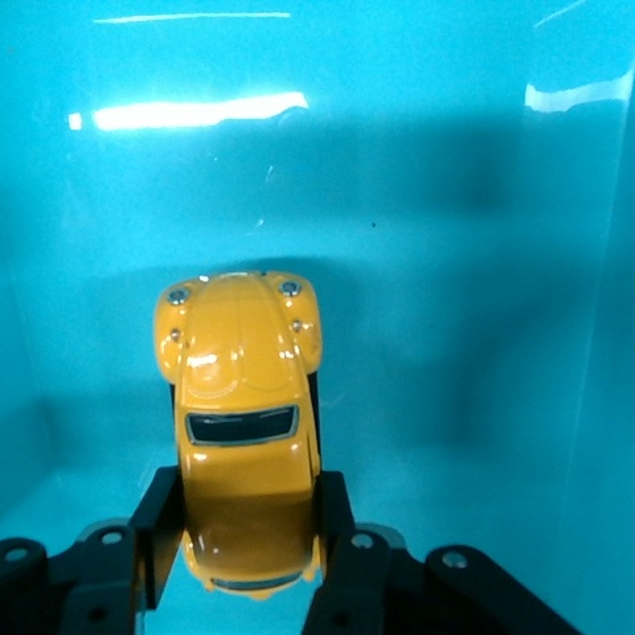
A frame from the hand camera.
1. Would the car make it through a 60 mm-wide passage?
yes
2. how long is the thing, the car
92 mm
